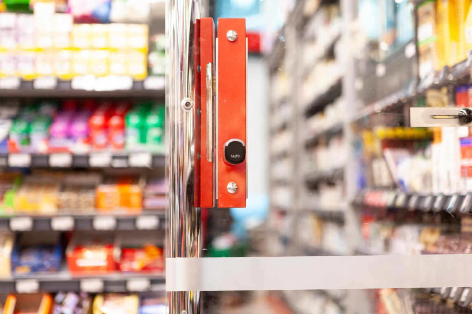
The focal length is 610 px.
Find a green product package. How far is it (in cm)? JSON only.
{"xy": [133, 129], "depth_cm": 163.2}
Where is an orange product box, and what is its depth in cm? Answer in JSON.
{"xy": [91, 253], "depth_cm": 161.3}
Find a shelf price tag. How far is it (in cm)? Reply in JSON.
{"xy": [114, 83], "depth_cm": 160.0}
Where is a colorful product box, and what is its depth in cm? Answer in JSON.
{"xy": [37, 252], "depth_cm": 162.5}
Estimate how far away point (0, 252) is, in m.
1.59
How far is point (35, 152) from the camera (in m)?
1.62
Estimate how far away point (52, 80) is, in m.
1.59
